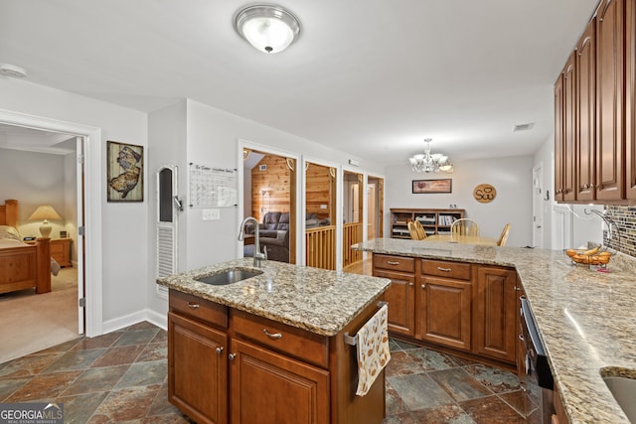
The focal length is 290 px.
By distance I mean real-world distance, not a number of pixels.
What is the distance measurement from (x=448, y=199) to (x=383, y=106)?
4.71 metres

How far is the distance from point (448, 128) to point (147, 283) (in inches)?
164

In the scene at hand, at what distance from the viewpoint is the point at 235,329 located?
1.40m

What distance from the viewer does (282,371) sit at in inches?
49.2

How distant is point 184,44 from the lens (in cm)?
188

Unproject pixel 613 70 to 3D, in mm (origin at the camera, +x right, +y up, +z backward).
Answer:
(1244, 594, -1237)

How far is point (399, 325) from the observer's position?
8.76 feet

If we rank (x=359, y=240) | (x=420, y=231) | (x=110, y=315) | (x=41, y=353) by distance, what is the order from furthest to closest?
(x=359, y=240)
(x=420, y=231)
(x=110, y=315)
(x=41, y=353)

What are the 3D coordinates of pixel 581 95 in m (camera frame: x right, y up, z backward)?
(1.49, 0.65, -1.66)

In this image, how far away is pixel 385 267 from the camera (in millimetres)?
2709

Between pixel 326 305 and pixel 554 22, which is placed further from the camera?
pixel 554 22

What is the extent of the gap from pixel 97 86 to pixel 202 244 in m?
1.65

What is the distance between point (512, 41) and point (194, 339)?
2.60 m

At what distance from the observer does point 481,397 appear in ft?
6.46

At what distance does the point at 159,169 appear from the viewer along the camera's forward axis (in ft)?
10.2

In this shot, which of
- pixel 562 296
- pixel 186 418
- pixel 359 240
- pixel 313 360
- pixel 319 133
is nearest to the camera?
pixel 313 360

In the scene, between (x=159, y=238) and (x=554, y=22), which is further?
(x=159, y=238)

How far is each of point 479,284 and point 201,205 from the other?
2.61 meters

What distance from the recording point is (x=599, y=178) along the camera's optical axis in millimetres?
1381

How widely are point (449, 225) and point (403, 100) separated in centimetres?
475

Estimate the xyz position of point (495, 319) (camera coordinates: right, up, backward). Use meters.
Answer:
(1.36, -0.82, -2.25)

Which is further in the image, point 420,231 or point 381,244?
point 420,231

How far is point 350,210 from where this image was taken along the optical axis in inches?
309
